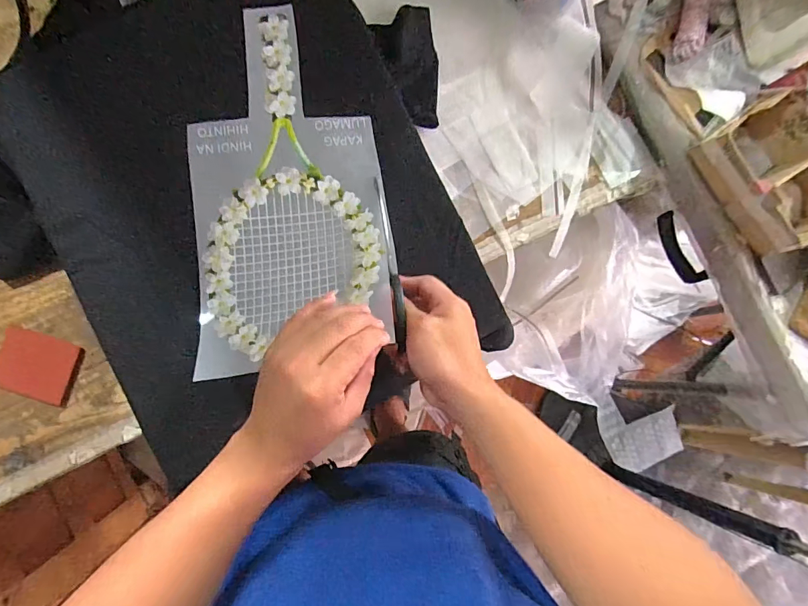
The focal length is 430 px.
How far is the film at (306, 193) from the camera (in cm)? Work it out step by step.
Endpoints: (245, 9), (255, 372)
Physical size ≈ 34.8 cm
Size in pixels = √((255 − 245)² + (372 − 9)²) = 363 px
Distance from the camera = focal length × physical size / size in pixels = 430 × 34.8 / 363 = 41.2 cm
